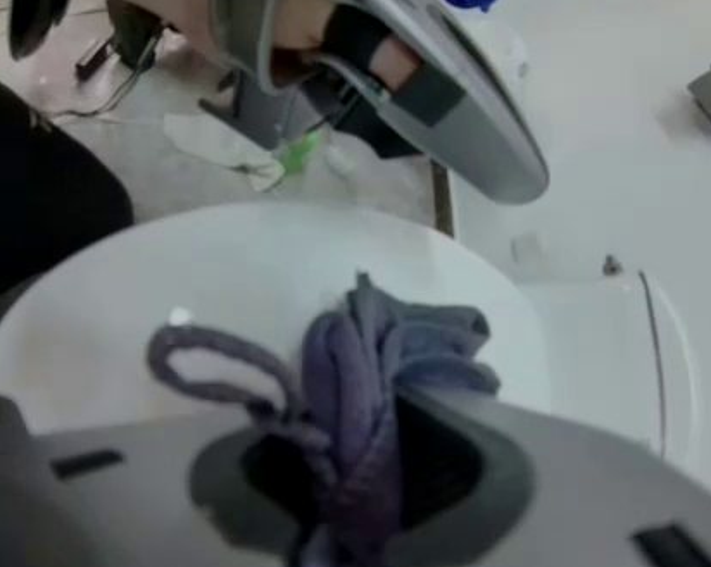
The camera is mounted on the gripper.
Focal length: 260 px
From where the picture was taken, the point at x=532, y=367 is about 255 millimeters away.
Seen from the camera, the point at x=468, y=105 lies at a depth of 69 millimeters.
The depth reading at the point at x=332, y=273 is 145 millimeters.
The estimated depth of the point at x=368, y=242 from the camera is 163 millimeters.
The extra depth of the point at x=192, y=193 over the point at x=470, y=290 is 298 millimeters.
